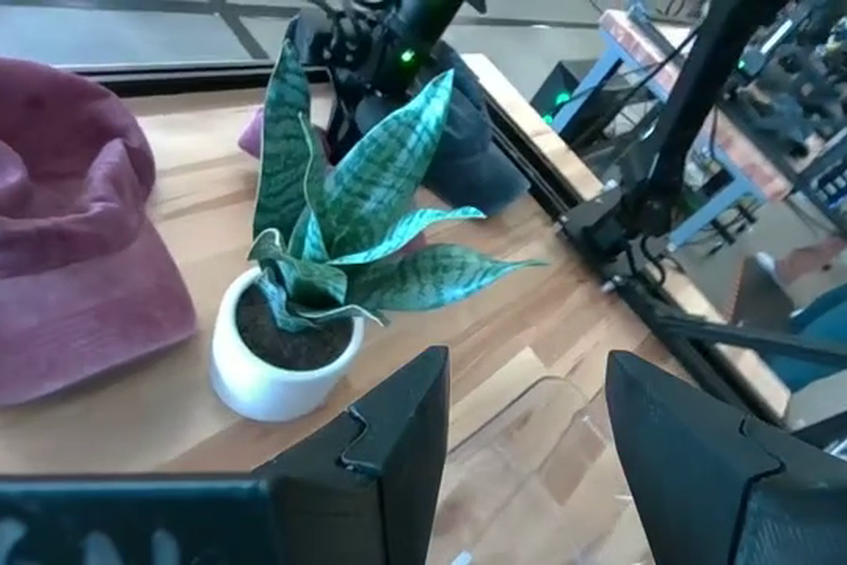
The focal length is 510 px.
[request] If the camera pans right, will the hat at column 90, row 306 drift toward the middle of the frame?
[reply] no
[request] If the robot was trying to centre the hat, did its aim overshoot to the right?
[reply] yes
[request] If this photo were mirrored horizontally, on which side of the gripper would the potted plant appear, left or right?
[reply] right
